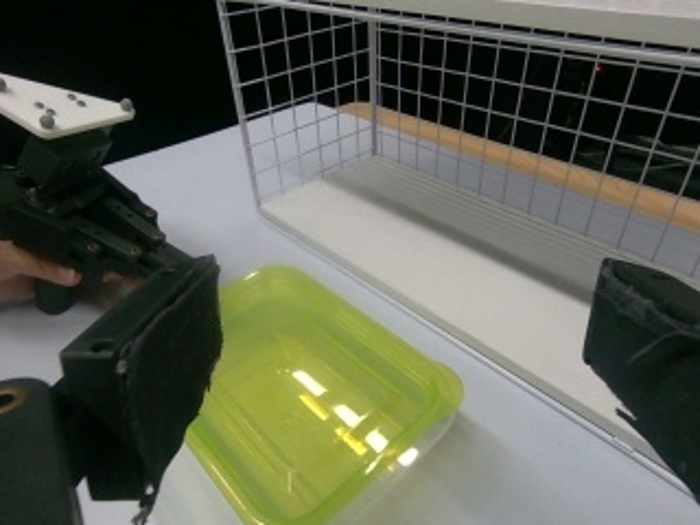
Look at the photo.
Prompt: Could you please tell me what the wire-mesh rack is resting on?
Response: The wire-mesh rack is on the pale table.

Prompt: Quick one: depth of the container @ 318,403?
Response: 10.8 inches

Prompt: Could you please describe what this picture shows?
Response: A translucent lime-green plastic container sits on a pale table in front of a wire-mesh rack, with dark gripper jaws at the edges and another dark device held by a hand on the left.

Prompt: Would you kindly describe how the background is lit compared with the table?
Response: The background is much darker.

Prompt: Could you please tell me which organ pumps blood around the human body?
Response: The heart.

